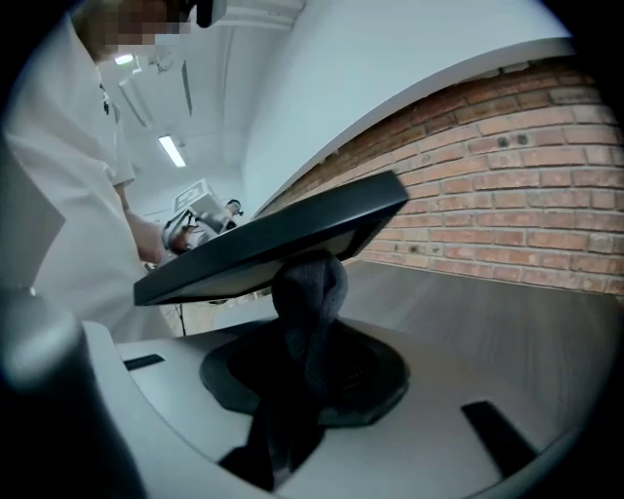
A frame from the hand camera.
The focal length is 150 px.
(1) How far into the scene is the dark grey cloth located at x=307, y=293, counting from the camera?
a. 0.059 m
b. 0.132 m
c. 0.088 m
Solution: c
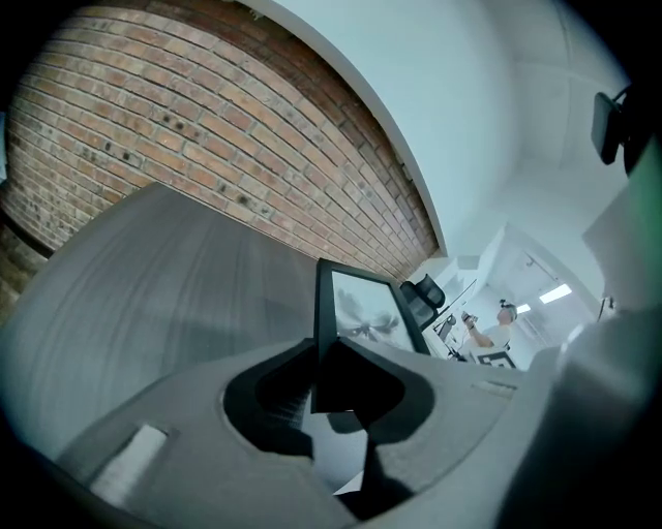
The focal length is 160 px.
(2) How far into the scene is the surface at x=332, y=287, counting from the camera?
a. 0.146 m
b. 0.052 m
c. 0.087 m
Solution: a
